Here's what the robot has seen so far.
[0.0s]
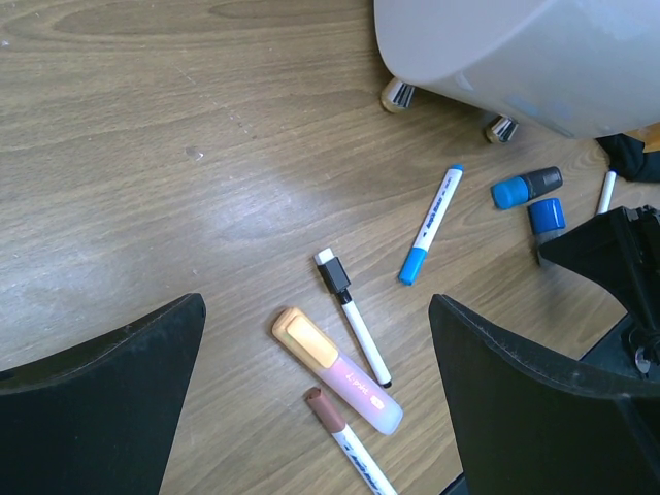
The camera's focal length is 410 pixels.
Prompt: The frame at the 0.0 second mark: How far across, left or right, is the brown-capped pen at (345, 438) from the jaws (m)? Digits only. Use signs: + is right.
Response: +0.015

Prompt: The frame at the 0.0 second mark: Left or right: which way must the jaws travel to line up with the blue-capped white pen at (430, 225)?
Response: right

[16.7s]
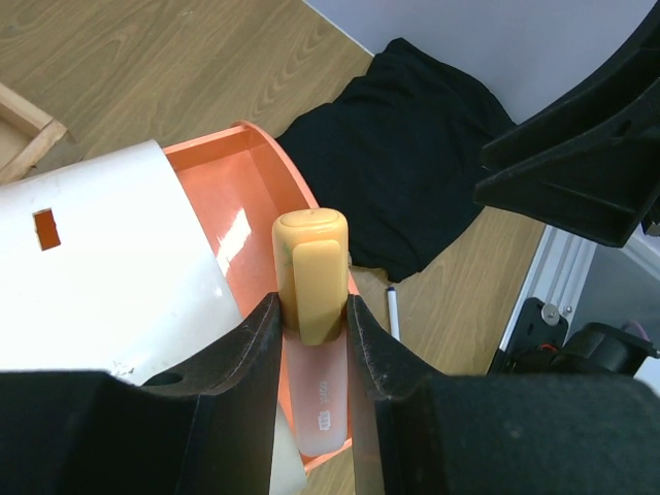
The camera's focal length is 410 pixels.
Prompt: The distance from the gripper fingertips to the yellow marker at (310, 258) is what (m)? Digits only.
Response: 0.033

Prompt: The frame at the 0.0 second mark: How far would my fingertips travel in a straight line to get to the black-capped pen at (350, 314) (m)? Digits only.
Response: 0.142

